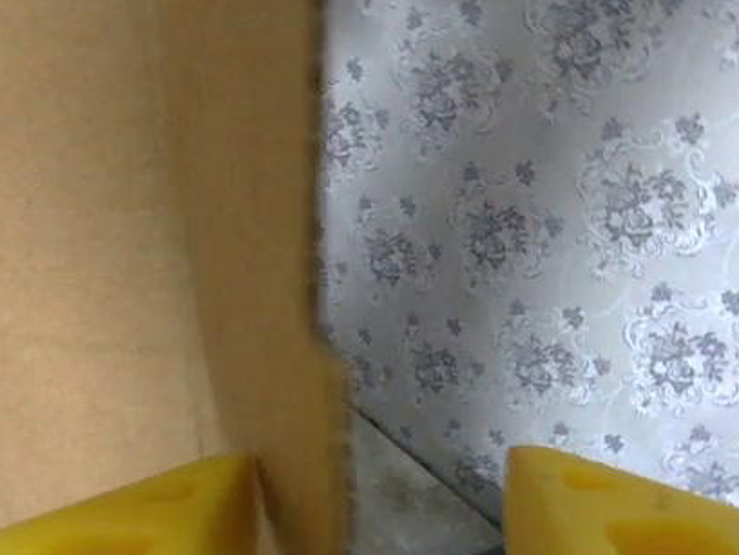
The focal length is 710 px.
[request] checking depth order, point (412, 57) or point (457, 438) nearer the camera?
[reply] point (412, 57)
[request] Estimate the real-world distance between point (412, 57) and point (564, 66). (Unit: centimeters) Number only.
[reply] 8.6
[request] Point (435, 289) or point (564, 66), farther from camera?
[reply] point (435, 289)
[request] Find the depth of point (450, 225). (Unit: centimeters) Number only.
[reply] 41.5
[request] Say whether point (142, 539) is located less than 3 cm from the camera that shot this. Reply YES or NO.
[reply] NO
